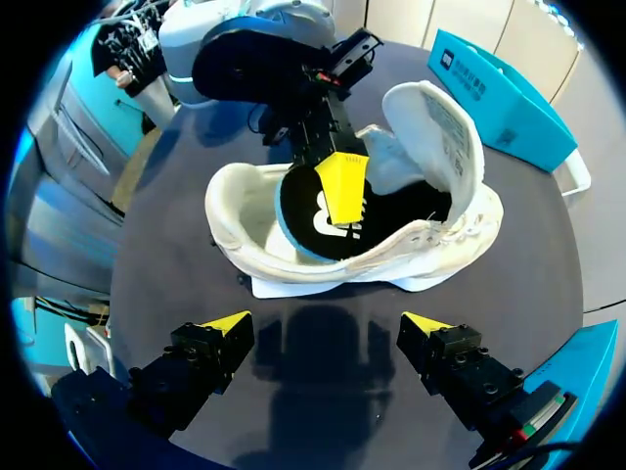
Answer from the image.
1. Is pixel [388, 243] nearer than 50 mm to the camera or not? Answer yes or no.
No
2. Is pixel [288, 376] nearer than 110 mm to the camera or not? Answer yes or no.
No
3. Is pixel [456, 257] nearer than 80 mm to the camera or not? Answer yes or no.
No
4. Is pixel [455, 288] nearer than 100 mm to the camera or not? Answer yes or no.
No
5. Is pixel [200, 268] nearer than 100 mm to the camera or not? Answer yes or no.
No
